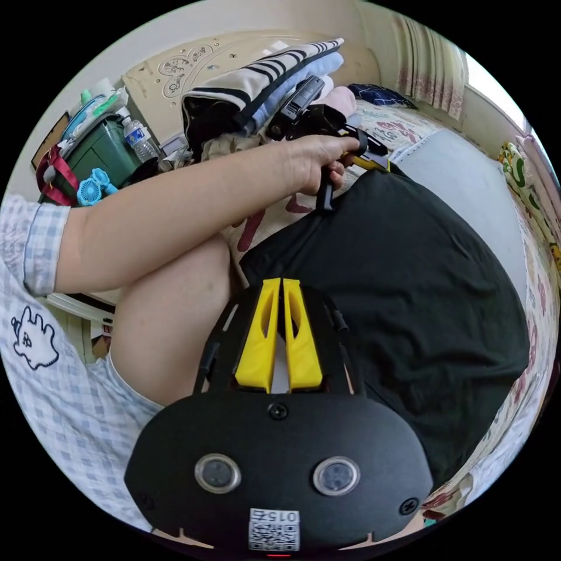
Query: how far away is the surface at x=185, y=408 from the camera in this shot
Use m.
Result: 0.042 metres.
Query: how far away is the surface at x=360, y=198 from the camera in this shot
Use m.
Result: 0.240 metres.
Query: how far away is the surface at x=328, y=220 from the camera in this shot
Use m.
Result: 0.234 metres.
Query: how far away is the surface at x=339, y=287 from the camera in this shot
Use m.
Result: 0.193 metres.
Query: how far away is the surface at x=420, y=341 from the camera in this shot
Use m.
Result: 0.151 metres.
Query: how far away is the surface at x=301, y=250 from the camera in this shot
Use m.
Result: 0.222 metres.
